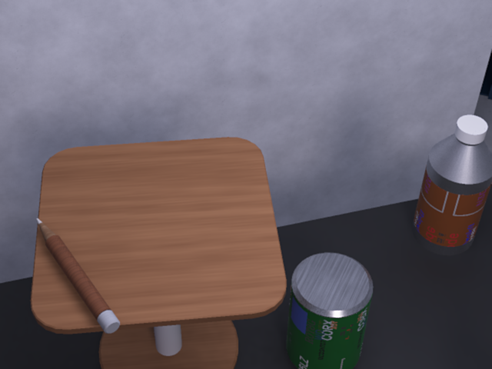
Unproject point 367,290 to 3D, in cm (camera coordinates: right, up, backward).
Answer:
(10.9, -9.5, -73.3)

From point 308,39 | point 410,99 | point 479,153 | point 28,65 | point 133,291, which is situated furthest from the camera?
point 410,99

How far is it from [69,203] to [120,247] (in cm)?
6.9

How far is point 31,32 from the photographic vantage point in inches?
41.13

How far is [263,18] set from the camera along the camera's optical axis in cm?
112.8

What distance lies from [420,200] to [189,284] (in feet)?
1.146

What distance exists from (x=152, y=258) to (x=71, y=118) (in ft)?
1.820

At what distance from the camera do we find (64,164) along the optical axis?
728mm

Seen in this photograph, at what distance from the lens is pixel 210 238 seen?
26.33 inches

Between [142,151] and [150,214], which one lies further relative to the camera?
[142,151]

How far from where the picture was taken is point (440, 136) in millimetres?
1399

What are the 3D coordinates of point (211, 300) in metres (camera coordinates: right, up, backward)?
(-0.026, -0.088, -0.625)

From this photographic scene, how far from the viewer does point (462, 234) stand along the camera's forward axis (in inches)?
34.76

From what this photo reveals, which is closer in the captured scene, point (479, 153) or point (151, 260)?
point (151, 260)

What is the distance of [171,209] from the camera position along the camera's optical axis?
691mm

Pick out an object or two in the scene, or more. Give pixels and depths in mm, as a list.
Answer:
- marker (80,280): 621 mm
- can (328,312): 717 mm

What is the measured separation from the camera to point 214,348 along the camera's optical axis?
0.808m

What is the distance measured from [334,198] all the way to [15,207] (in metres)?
0.541
